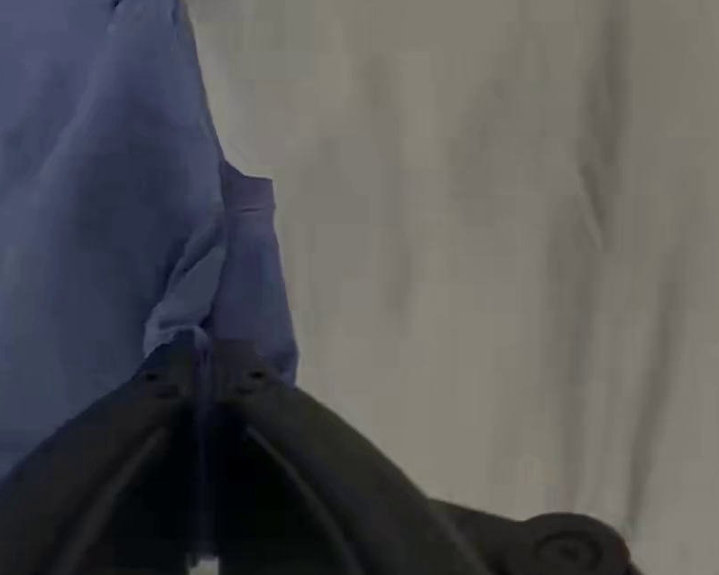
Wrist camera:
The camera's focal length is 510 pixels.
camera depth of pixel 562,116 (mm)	207
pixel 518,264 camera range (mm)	194
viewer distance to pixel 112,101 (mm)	182
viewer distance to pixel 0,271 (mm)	173
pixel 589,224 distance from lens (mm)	198
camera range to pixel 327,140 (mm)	201
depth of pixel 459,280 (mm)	192
